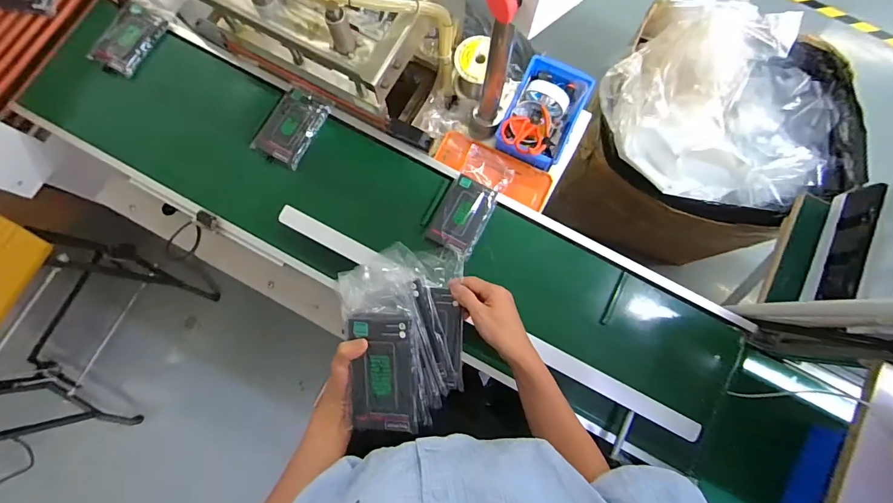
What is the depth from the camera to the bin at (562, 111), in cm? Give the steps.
Edge pixels: (567, 64), (519, 159)
Actual span across the view ≈ 21.6 cm
Span in the image = √((567 − 519)² + (159 − 64)²) = 106 px
Focal length ≈ 410 px
Depth = focal length × actual span / span in the image = 410 × 21.6 / 106 = 83.5 cm
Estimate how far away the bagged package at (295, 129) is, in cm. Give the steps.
Edge pixels: (311, 94), (272, 159)
Actual span across the view ≈ 14.4 cm
Span in the image = √((311 − 272)² + (159 − 94)²) = 76 px
Depth = focal length × actual span / span in the image = 410 × 14.4 / 76 = 77.7 cm
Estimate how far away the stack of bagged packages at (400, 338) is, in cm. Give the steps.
Edge pixels: (399, 242), (399, 431)
Actual span across the view ≈ 23.7 cm
Span in the image = 431 − 242 = 189 px
Depth = focal length × actual span / span in the image = 410 × 23.7 / 189 = 51.4 cm
